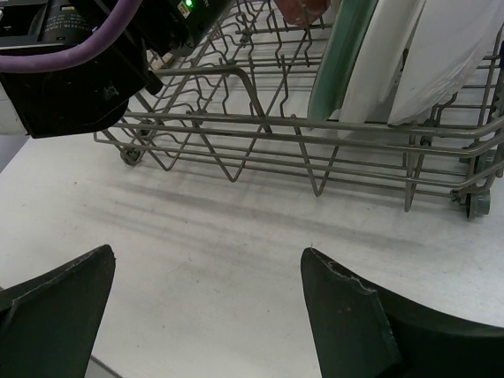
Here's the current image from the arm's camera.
1. What's the straight-line gap from fingertip to the plate at (455, 30)? Use cm. Roughly is fine.
18 cm.
